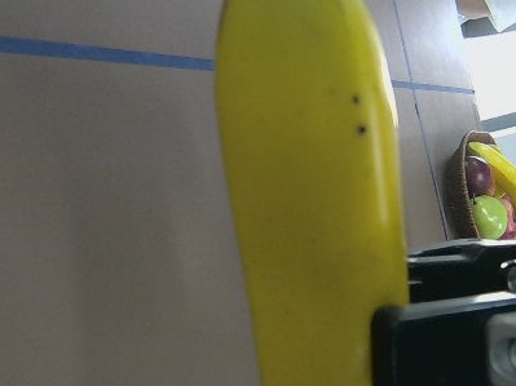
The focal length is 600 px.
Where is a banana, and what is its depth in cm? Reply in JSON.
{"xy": [303, 87], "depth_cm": 11.3}
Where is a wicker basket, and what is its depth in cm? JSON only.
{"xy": [455, 194], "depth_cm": 98.8}
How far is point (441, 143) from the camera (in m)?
1.025
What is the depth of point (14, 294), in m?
0.336
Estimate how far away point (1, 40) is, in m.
0.356
